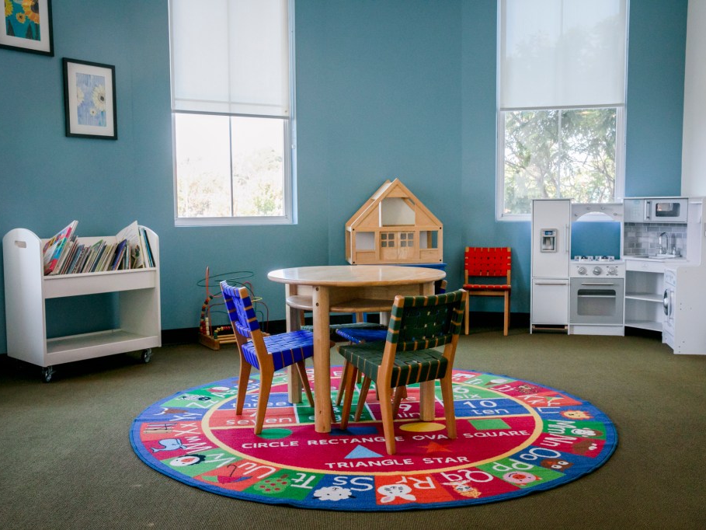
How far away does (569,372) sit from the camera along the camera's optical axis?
4900 mm

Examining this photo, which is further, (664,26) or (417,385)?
(664,26)

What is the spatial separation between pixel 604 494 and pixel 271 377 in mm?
1789

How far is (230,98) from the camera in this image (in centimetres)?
631

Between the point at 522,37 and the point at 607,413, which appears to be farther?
the point at 522,37

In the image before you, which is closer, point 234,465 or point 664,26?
point 234,465

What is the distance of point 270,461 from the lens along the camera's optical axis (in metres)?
3.13

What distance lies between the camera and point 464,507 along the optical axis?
104 inches

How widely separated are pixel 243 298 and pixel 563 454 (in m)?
1.87

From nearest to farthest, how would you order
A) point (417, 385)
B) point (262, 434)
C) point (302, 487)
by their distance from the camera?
1. point (302, 487)
2. point (262, 434)
3. point (417, 385)

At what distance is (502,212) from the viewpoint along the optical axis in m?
6.99

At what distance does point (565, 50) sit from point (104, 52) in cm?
472

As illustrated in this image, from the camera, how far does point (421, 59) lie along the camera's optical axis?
6.83 meters

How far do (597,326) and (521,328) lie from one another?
2.62ft

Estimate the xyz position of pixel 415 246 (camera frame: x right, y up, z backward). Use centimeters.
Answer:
(64, 19, -631)

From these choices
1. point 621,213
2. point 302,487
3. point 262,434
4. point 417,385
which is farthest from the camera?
point 621,213

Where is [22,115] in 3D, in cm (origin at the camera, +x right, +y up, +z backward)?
(-277, 125, -515)

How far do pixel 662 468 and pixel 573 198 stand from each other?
170 inches

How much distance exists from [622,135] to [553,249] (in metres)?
1.53

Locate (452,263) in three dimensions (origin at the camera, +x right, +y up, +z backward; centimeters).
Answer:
(113, 1, -699)

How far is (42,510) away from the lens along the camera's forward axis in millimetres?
2625

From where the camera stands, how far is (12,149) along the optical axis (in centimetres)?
511

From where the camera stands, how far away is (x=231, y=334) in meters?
6.05
